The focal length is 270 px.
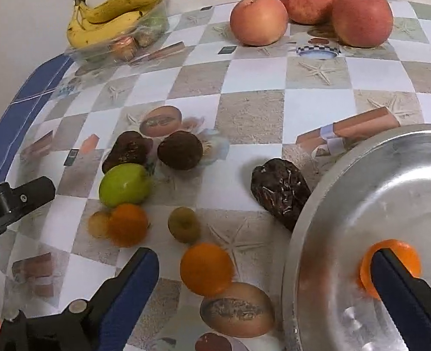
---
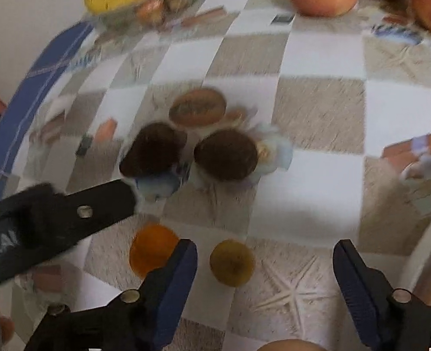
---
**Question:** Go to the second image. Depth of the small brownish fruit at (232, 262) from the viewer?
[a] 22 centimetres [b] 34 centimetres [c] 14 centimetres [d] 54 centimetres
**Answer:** c

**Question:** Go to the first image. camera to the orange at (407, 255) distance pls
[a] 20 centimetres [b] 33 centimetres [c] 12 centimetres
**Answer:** c

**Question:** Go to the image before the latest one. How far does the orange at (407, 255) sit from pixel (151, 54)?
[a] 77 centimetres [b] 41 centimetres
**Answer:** b

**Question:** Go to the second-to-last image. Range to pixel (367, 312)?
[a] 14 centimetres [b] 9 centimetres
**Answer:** a

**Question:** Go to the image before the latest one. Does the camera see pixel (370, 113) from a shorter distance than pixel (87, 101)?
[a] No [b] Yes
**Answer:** b

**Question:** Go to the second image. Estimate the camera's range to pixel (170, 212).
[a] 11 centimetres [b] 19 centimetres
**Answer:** b

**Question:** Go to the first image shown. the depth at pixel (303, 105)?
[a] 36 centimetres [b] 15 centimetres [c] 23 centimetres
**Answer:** c

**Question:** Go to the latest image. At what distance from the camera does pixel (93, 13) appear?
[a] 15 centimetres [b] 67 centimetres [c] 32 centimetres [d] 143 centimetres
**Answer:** c

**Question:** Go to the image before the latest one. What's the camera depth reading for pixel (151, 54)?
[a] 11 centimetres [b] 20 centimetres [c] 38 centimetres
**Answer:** c

